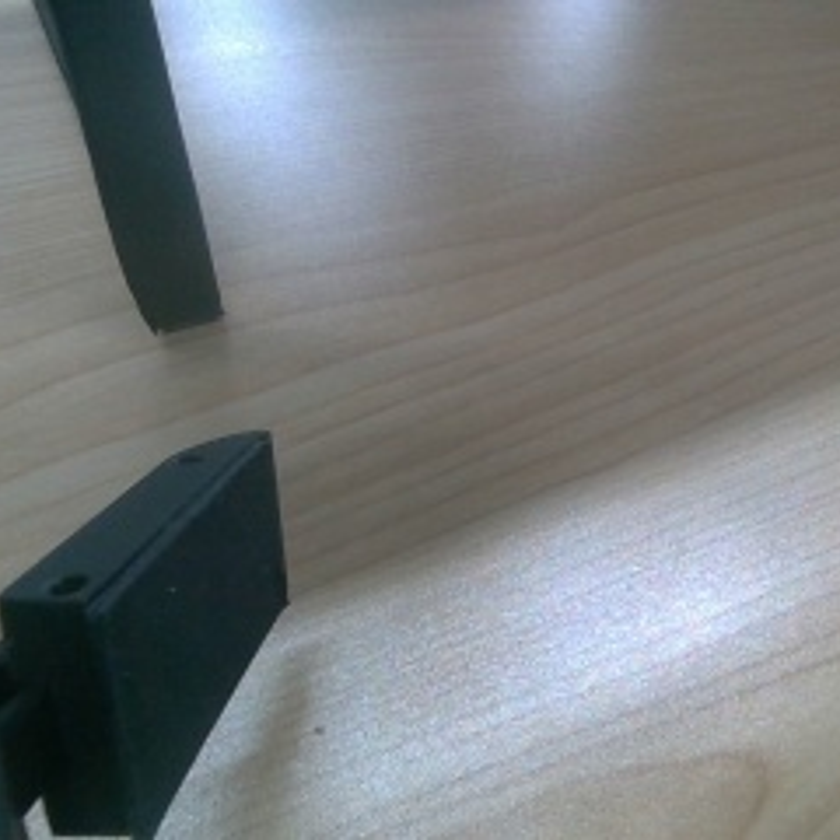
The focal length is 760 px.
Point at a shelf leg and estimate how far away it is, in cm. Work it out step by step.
Pixel: (131, 166)
Edges: (92, 171), (182, 141)
Apparent span = sqrt((182 - 92)^2 + (171 - 141)^2) = 95 px
Actual span ≈ 1.4 cm
Depth = focal length * actual span / apparent span = 760 * 1.4 / 95 = 11.2 cm
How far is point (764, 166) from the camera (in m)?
0.22
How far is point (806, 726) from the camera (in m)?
0.12
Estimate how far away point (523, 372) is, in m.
0.16
